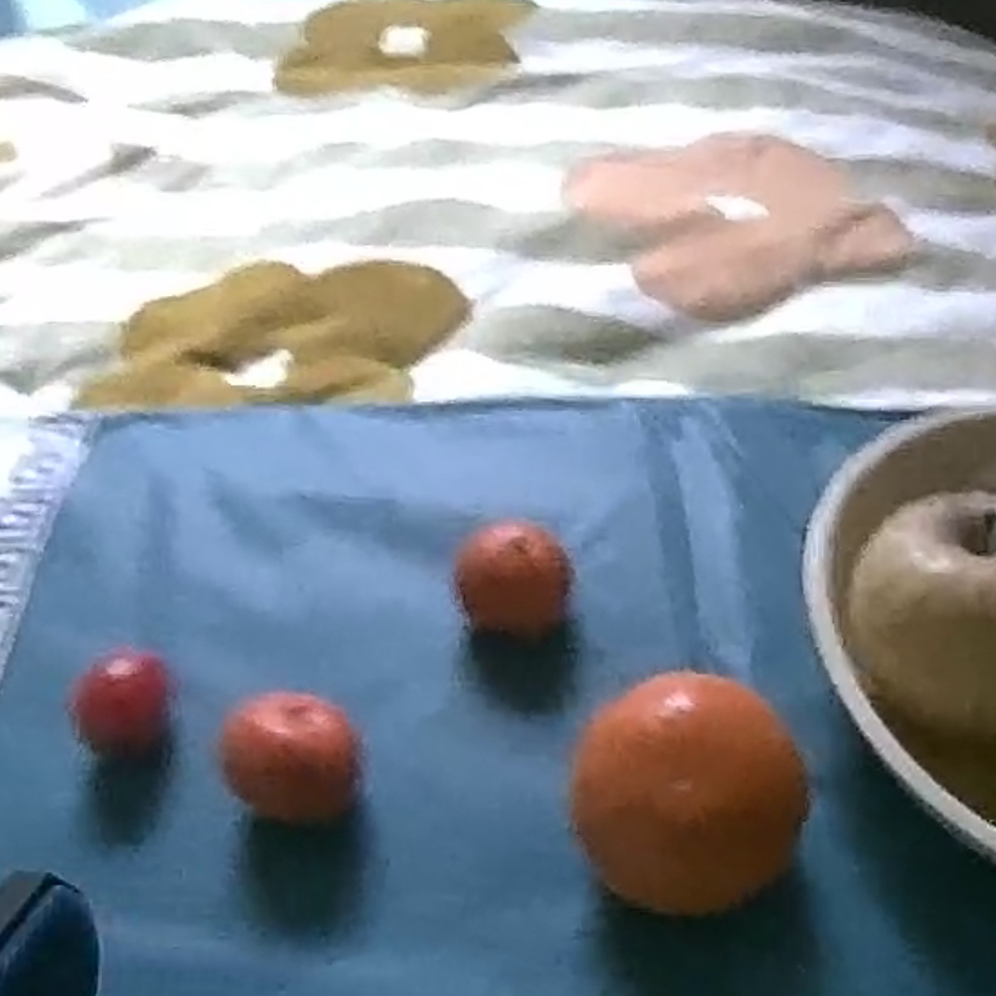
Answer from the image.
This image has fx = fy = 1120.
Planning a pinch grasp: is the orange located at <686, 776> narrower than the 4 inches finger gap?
Yes.
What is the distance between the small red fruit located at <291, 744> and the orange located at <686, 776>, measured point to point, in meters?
0.10 meters.
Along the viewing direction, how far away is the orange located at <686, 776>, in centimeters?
26 centimeters.
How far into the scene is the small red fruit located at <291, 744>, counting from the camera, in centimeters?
28 centimeters.
